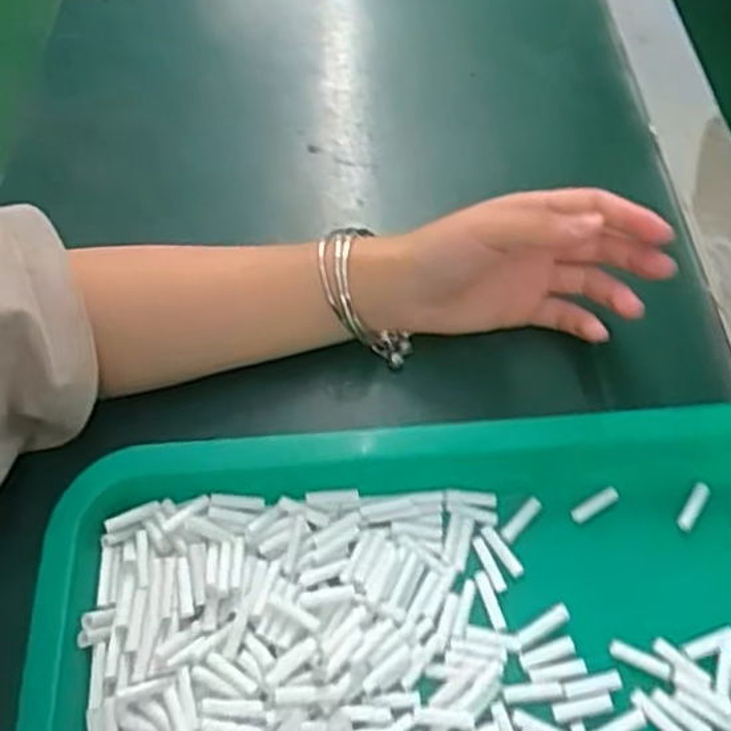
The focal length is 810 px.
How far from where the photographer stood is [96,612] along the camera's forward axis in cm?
33.0

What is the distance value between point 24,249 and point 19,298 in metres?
0.030

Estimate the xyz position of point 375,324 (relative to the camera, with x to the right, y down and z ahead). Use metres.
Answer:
(0.004, -0.023, 0.392)

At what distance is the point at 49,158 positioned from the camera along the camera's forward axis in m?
0.456

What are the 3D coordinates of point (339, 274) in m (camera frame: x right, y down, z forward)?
(-0.013, -0.047, 0.385)

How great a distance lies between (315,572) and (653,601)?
0.139 meters

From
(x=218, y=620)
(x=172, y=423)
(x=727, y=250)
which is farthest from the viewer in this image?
(x=727, y=250)

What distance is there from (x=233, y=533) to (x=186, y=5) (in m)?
0.376

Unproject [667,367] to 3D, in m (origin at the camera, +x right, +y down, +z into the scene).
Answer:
(0.149, -0.003, 0.408)

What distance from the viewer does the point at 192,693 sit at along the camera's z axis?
1.082ft

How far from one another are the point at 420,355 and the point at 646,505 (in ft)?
0.401

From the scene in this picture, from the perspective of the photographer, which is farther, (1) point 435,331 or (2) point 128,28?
(2) point 128,28

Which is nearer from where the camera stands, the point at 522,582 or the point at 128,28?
the point at 522,582

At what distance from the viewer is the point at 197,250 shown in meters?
0.383

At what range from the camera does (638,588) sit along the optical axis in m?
0.356

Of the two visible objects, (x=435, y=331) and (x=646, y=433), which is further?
(x=435, y=331)

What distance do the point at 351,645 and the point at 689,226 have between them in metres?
0.298

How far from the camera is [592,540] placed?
36.6 cm

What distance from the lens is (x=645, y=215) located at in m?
0.367

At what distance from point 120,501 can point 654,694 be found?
22.2 centimetres

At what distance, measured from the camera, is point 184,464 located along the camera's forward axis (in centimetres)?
34.8

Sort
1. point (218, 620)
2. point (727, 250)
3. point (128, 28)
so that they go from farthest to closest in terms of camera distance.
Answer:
1. point (128, 28)
2. point (727, 250)
3. point (218, 620)

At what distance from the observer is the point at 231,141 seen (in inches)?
18.68
